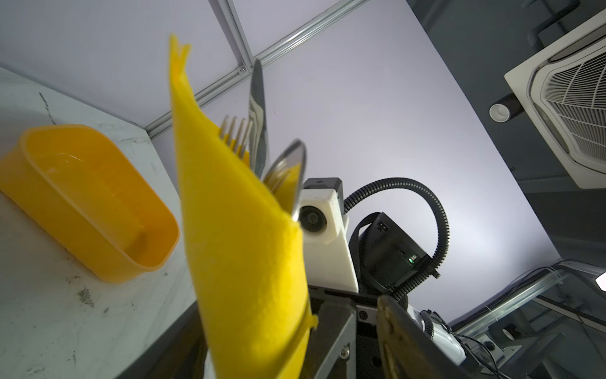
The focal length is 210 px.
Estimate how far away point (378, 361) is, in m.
0.146
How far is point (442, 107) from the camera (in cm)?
69.1
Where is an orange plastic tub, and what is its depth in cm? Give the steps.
Position in the image: (68, 175)
Edge pixels: (56, 240), (127, 159)
Size in the image = √((127 − 56)² + (240 − 159)²) = 108 px
Actual size ≈ 16.7 cm
Distance from the camera = focal length × actual size / size in the image = 210 × 16.7 / 108 = 32.5 cm
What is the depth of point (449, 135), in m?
0.688
